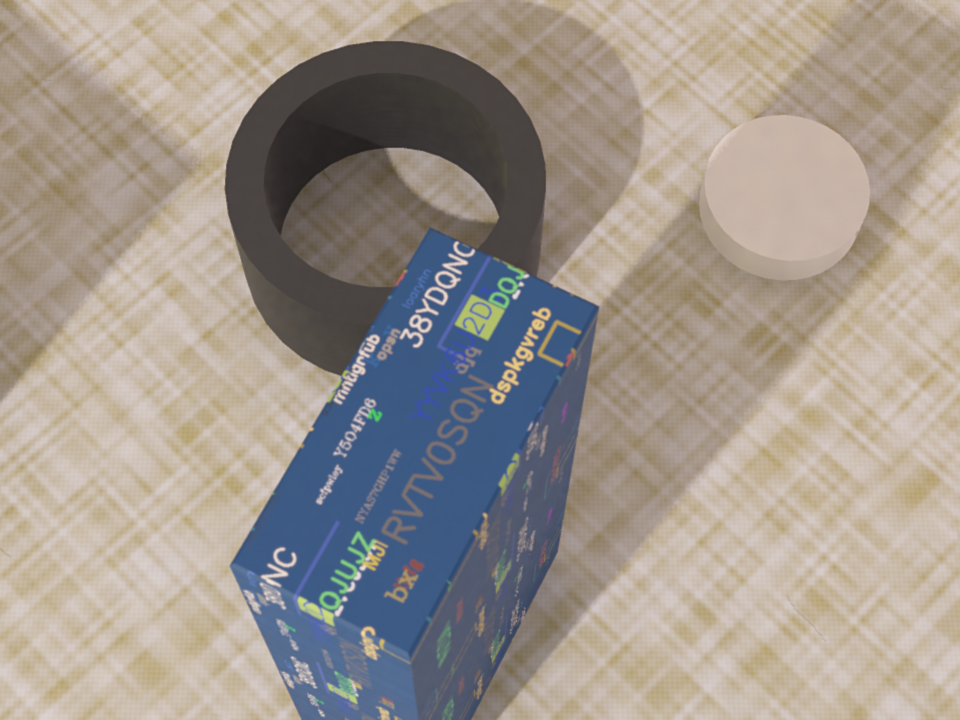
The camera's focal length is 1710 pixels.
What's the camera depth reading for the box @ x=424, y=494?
~347 mm
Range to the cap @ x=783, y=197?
~567 mm
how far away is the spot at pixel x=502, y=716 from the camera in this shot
~515 mm
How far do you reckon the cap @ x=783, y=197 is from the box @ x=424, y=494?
~261 mm
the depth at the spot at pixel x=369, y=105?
~564 mm
